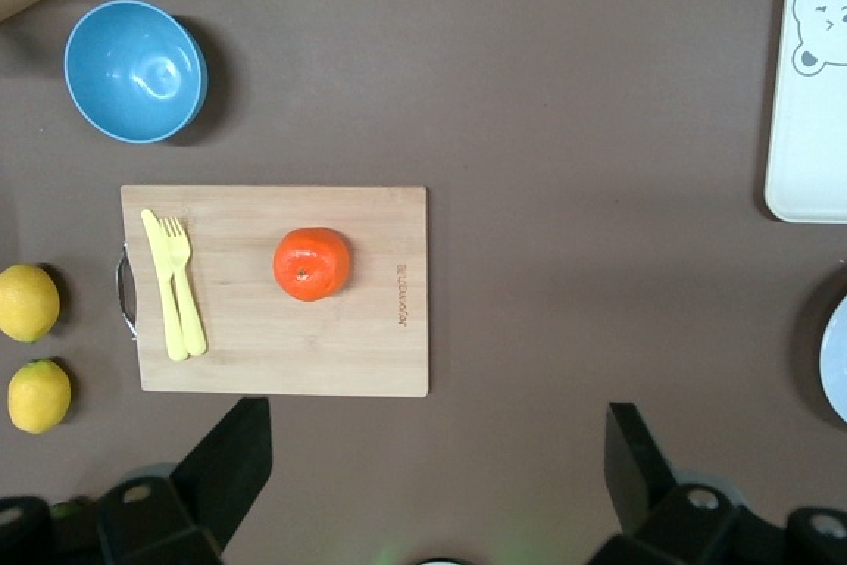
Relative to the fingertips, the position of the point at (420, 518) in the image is lower.
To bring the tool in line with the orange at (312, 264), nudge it left.
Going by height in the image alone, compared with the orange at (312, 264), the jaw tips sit lower.
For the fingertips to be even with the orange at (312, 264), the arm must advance 40cm.
